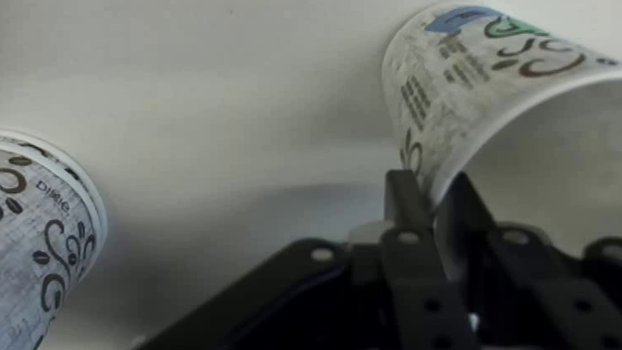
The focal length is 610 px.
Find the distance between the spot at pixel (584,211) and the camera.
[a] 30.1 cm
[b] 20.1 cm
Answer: b
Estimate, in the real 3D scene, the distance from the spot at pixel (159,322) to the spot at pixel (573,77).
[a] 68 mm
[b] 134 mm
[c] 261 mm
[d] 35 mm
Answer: c
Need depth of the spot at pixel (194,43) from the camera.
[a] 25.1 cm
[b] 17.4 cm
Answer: a
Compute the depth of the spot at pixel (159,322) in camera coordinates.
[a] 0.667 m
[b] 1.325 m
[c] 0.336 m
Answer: c
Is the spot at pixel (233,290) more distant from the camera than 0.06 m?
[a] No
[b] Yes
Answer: b
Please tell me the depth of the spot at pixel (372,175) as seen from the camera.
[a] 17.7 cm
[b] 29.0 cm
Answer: b
